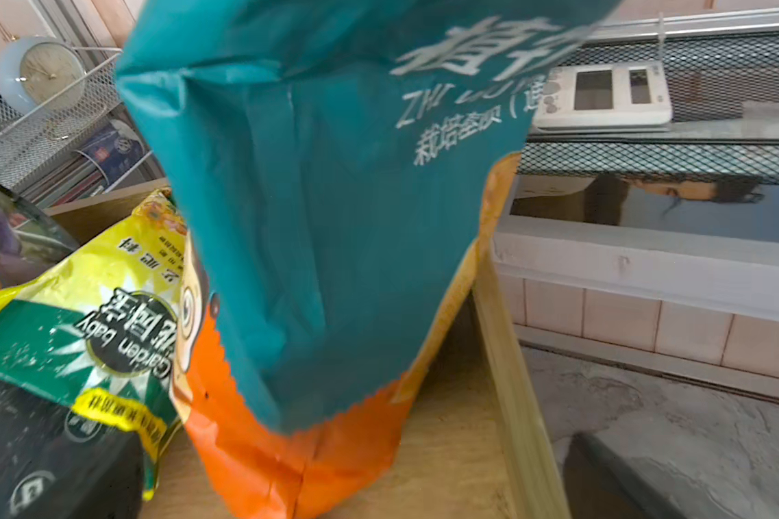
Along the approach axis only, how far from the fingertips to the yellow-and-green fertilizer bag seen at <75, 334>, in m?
0.091 metres.
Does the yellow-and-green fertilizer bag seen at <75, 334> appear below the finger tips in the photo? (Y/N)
N.
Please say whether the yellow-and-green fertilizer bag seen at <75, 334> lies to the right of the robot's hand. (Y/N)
N.
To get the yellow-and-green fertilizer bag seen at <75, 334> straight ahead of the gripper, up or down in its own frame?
Down.
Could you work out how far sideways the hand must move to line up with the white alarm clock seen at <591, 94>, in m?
Right 0.161 metres.
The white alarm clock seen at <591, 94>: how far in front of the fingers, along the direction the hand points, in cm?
25.2 centimetres.
